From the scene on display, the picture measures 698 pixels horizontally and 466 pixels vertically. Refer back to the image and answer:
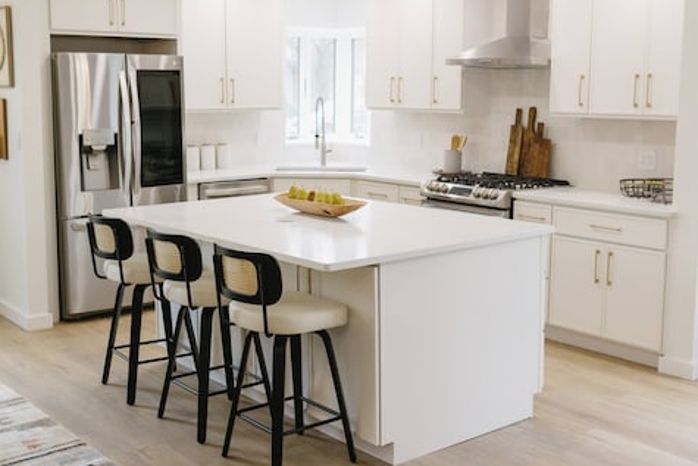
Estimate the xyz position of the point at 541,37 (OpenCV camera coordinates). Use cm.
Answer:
(127, -129, 581)

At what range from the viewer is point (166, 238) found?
3.78m

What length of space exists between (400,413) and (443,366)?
0.28 meters

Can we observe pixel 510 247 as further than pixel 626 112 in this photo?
No

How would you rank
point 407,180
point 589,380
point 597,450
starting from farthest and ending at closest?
1. point 407,180
2. point 589,380
3. point 597,450

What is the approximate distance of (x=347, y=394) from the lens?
3699 millimetres

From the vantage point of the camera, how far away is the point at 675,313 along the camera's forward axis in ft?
15.6

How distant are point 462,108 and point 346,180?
1.03 metres

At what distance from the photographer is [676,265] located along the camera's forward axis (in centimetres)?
469

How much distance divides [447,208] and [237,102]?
191 cm

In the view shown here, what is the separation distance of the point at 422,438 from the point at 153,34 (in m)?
3.59

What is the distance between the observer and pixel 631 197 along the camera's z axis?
5.18m

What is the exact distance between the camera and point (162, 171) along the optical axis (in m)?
6.03

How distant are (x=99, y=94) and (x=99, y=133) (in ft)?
0.80

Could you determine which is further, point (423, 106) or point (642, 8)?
point (423, 106)

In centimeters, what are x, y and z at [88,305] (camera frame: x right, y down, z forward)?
(-170, 47, 583)

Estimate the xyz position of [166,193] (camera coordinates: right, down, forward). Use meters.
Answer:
(-1.24, -0.27, 6.04)

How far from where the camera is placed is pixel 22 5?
5.39 metres

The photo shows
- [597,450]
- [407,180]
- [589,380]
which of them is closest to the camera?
[597,450]

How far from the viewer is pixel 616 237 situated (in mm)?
4916

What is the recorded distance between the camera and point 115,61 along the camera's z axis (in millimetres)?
5688

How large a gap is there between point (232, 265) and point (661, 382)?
2.53m

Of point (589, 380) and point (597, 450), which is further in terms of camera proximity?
point (589, 380)
